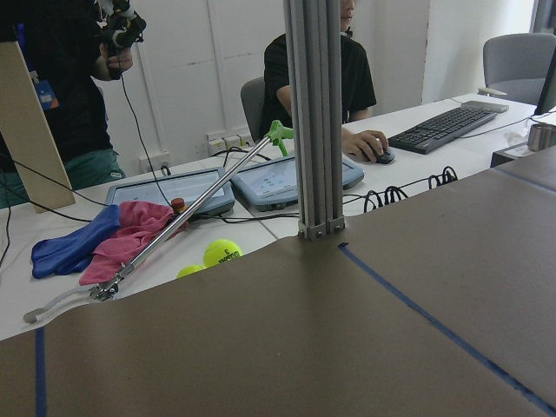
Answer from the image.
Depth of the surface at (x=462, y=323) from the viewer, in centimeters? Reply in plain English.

The distance from the camera to the surface at (x=462, y=323) is 44.3 centimeters.

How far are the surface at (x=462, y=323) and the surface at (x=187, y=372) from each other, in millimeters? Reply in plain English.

The distance separating the surface at (x=462, y=323) and the surface at (x=187, y=372) is roughly 300 millimeters.

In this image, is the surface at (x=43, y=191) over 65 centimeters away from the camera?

yes

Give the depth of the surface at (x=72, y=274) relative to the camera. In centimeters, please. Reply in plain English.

The surface at (x=72, y=274) is at a depth of 76.2 centimeters.

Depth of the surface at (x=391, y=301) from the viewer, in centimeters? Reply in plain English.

Seen from the camera, the surface at (x=391, y=301) lies at a depth of 48.2 centimeters.

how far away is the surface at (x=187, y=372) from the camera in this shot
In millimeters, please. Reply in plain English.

The surface at (x=187, y=372) has a depth from the camera of 415 millimeters.

